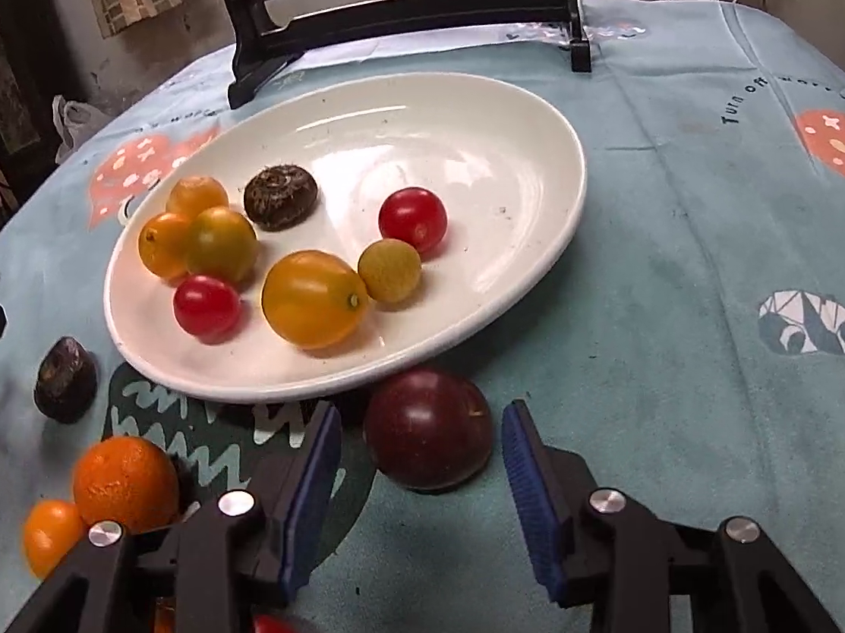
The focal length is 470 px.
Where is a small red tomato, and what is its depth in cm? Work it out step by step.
Location: (411, 212)
Opposite edges: (383, 203), (445, 232)
Size in pixels = √((445 − 383)² + (232 − 203)²) = 68 px
Physical size ≈ 3.0 cm
Depth = focal length × physical size / size in pixels = 470 × 3.0 / 68 = 20.7 cm
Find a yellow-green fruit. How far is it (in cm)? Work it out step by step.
Location: (390, 264)
Opposite edges: (377, 241), (406, 298)
Size in pixels = √((406 − 377)² + (298 − 241)²) = 64 px
Physical size ≈ 2.5 cm
Depth = focal length × physical size / size in pixels = 470 × 2.5 / 64 = 18.4 cm
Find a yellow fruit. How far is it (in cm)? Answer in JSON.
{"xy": [222, 247], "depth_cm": 20.2}
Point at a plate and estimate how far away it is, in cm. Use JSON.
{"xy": [487, 144], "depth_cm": 26.0}
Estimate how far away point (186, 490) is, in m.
0.16
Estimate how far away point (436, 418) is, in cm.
12.8
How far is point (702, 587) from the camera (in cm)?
6.2
